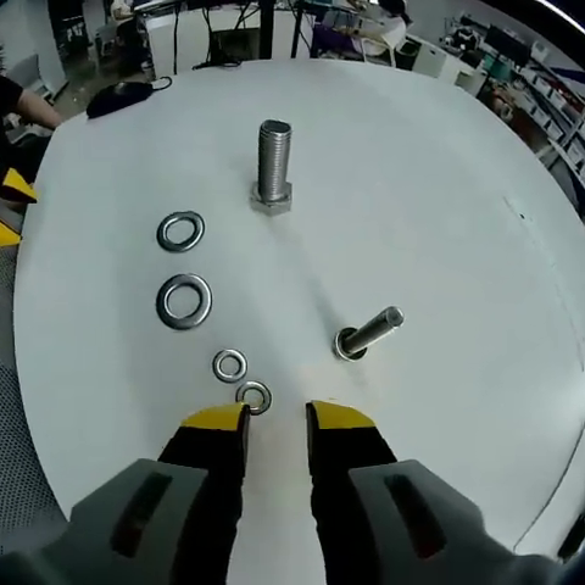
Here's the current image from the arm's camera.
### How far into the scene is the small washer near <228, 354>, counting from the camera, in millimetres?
141 millimetres.

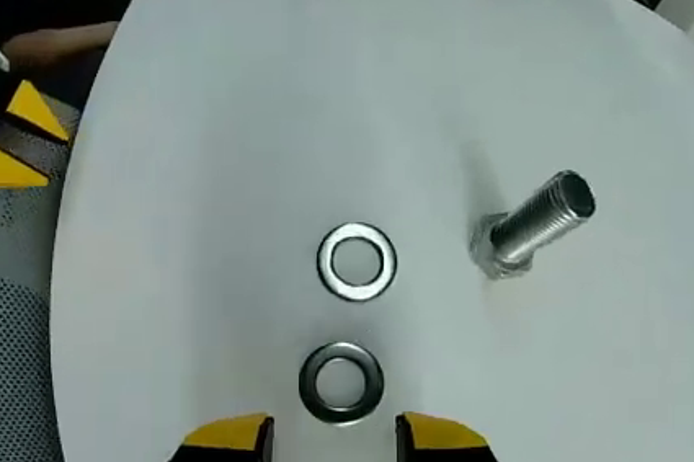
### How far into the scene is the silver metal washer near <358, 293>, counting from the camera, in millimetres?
149 millimetres.

